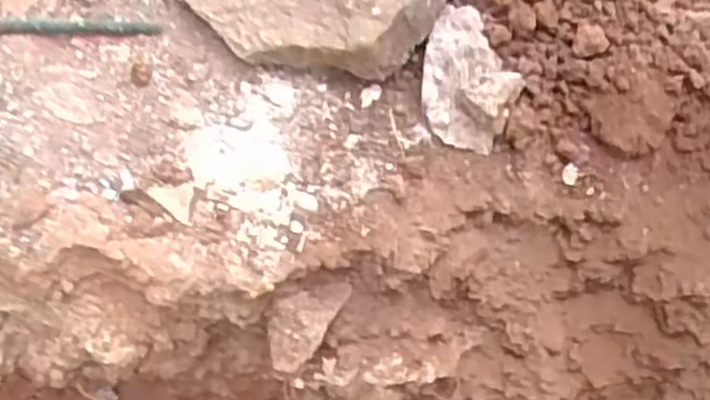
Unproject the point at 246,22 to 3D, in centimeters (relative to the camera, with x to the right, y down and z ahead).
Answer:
(-6.0, -9.8, 44.7)

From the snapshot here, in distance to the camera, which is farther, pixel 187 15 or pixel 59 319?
pixel 187 15

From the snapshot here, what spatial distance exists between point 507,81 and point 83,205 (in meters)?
0.227

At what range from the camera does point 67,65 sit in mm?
461

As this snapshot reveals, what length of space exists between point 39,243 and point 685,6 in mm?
360

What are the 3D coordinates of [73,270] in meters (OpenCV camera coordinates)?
(-0.135, 0.034, 0.394)

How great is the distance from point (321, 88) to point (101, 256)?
0.505 ft

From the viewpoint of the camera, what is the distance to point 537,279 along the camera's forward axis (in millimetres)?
474

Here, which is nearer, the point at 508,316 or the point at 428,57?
the point at 428,57

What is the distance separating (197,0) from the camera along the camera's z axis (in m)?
0.459

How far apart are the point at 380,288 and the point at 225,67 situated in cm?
15.3

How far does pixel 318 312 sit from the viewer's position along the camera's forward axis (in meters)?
0.431

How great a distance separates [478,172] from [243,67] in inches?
5.69

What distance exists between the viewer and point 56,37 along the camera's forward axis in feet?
1.548

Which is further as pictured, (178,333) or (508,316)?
(508,316)

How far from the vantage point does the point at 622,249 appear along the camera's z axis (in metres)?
0.451

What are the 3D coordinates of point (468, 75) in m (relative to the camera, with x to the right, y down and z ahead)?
(0.063, -0.069, 0.444)

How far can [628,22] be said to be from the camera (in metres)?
0.438

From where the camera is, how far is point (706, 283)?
17.29 inches

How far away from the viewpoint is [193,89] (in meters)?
0.454
